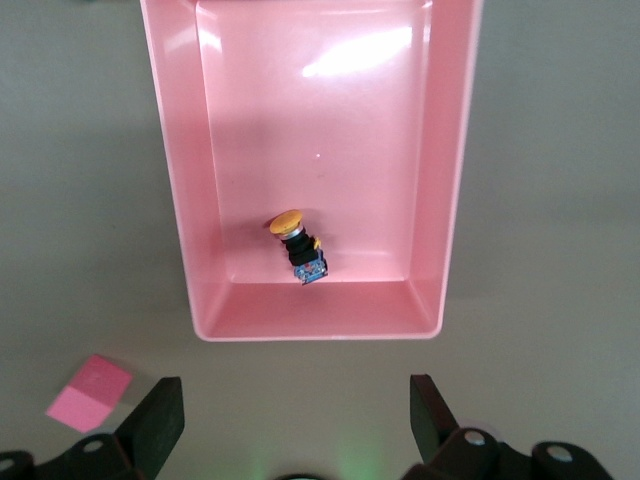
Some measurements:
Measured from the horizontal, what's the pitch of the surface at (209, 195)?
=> 85 degrees
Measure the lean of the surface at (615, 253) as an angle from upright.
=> 90 degrees
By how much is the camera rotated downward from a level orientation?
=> 67 degrees
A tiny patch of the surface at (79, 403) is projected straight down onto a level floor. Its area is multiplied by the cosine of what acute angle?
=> 4 degrees
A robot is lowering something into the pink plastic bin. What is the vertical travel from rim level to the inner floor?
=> 9.6 cm
